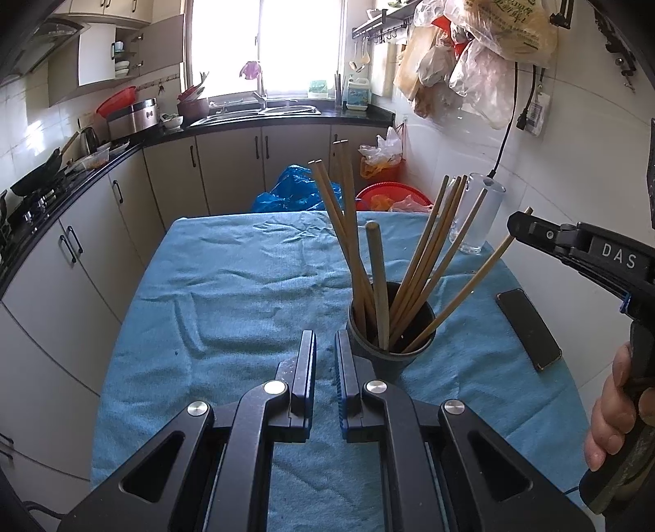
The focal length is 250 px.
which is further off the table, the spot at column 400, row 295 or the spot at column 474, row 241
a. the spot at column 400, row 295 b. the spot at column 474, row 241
a

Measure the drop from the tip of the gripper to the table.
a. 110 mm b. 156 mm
b

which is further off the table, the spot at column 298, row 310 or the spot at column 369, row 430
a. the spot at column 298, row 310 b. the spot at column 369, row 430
b

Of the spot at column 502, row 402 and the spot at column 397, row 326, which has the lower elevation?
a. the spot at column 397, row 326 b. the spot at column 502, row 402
b

